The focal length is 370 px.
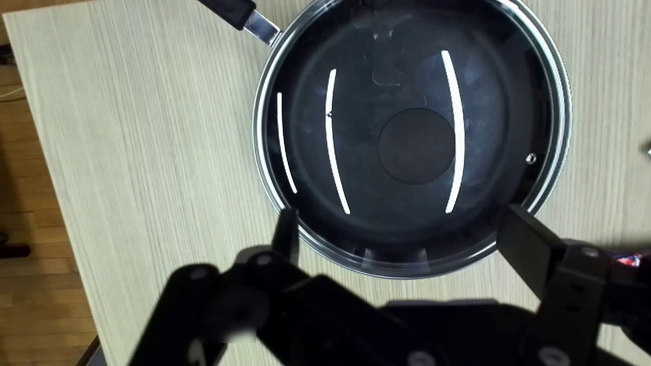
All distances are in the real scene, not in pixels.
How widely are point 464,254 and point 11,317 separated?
169.7 cm

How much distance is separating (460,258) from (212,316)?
1.047 feet

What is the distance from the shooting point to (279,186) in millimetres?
361

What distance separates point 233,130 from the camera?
40.4 cm

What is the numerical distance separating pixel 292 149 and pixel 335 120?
5.4cm

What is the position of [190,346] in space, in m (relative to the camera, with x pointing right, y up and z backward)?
(-0.030, -0.036, -0.079)

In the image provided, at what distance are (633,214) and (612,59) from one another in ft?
0.548

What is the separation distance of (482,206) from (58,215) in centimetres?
137.1

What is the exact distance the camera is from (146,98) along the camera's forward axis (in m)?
0.401

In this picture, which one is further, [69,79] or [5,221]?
[5,221]

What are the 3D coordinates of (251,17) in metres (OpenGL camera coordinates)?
(-0.064, 0.133, -0.306)

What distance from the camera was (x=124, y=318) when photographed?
0.472 meters

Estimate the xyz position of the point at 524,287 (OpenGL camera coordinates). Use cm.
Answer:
(22.5, -12.6, -42.7)

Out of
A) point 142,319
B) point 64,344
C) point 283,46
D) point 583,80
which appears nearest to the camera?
point 283,46

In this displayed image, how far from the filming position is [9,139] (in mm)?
1188

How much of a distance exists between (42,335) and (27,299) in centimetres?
15.1

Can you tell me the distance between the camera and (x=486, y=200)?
0.396 metres

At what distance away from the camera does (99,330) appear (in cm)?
47.9

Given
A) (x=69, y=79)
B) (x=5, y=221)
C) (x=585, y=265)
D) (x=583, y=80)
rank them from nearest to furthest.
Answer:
(x=585, y=265), (x=583, y=80), (x=69, y=79), (x=5, y=221)

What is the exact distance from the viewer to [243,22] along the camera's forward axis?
30.3cm

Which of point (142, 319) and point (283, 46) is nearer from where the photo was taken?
point (283, 46)

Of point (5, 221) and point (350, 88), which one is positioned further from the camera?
point (5, 221)

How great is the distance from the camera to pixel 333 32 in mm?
359
